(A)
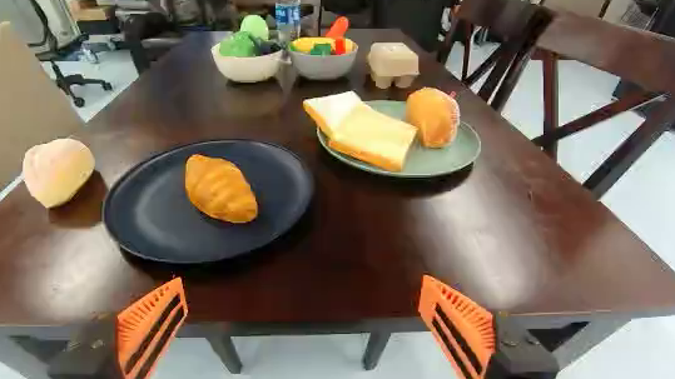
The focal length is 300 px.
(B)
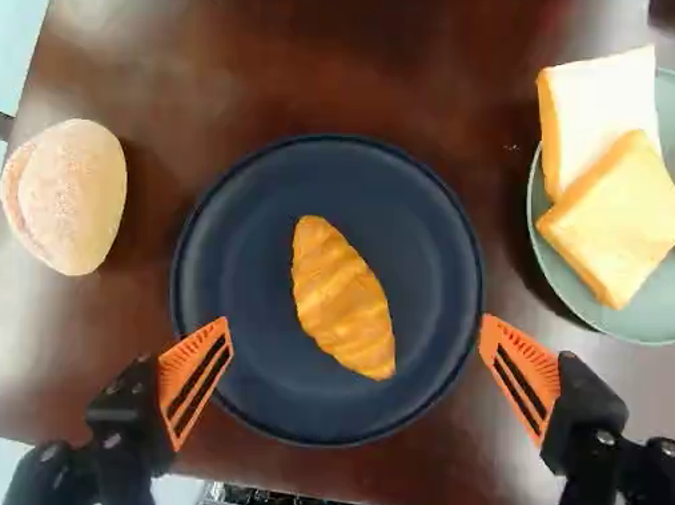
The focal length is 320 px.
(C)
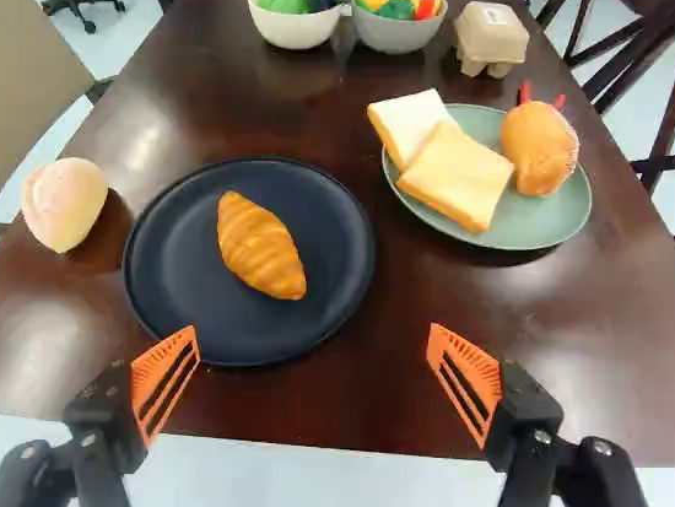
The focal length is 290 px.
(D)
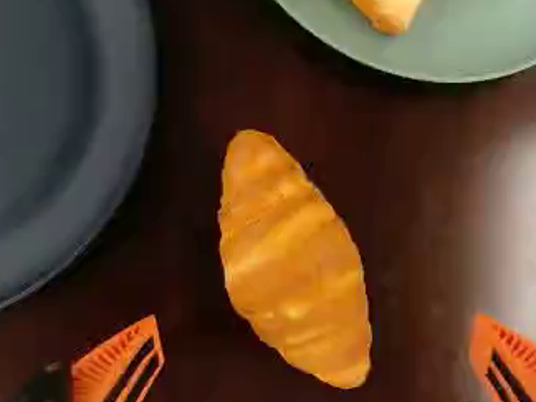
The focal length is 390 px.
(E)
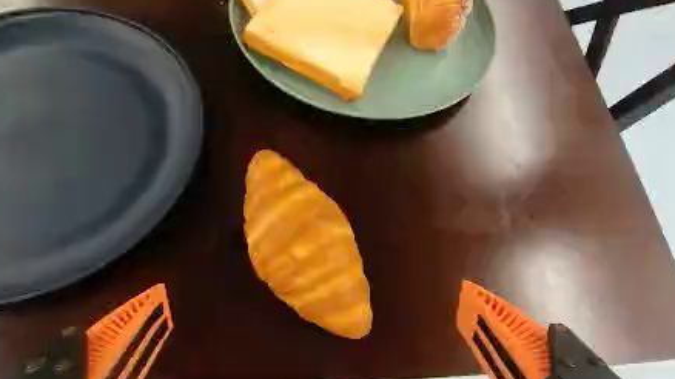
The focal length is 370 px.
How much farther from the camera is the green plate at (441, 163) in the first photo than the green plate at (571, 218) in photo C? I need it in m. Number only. 0.105
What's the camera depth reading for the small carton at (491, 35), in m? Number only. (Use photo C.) 0.452
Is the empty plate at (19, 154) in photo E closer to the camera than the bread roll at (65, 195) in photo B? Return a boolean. false
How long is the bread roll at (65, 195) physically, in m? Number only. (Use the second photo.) 0.105
